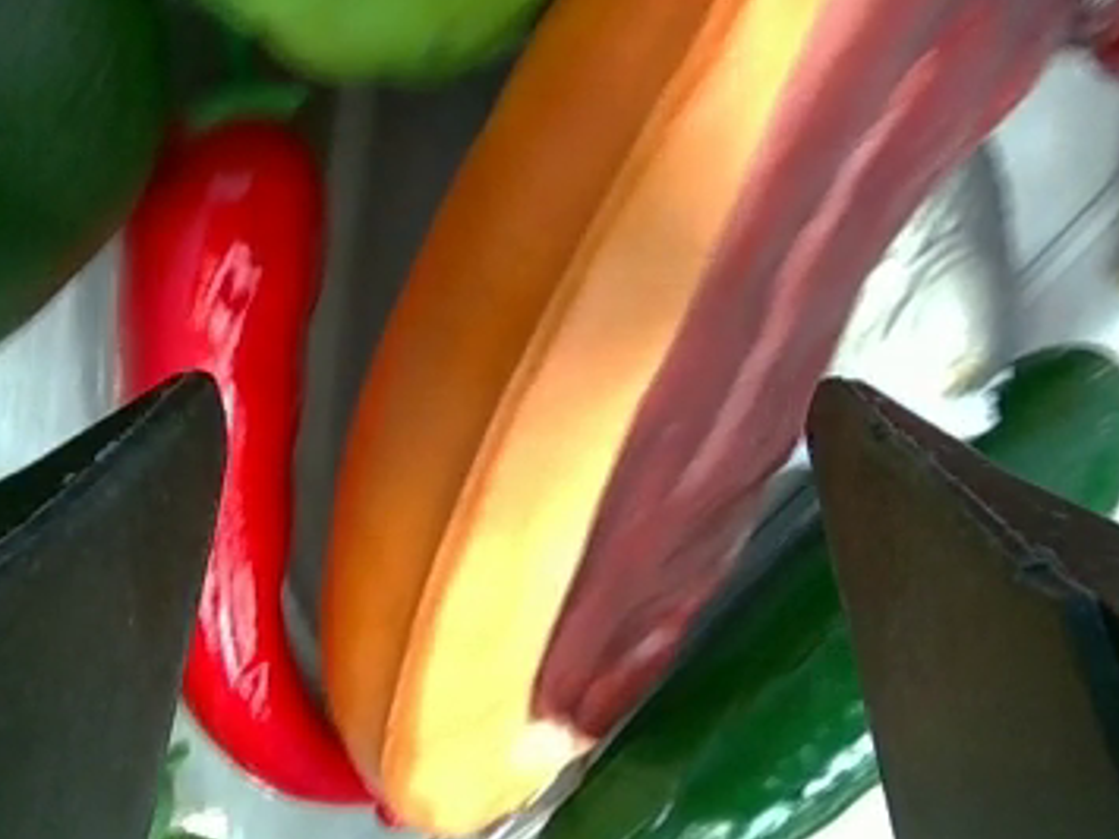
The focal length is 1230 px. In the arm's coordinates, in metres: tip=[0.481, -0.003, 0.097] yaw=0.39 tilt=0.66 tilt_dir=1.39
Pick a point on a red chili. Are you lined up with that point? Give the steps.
Red chili: at (225, 234)
Going straight down, the gripper lands at: (507, 385)
Offset right in the image ≈ -0.027 m
Offset up in the image ≈ 0.010 m
Image right, in the arm's axes = (cos(yaw), sin(yaw)) = (cos(0.39), sin(0.39)) = (0.925, 0.380)
Image up, in the arm's axes = (-sin(yaw), cos(yaw)) = (-0.380, 0.925)
Move = offset right * image right + offset up * image up = -0.027 * (0.925, 0.380) + 0.010 * (-0.380, 0.925) = (-0.029, -0.001) m
Goal = tip + move = (0.481, -0.003) + (-0.029, -0.001) = (0.452, -0.004) m
Length of the move = sqrt((-0.029)^2 + (-0.001)^2) = 0.029 m
Lined up (within 0.02 m)? 0.029 >= 0.02, so no
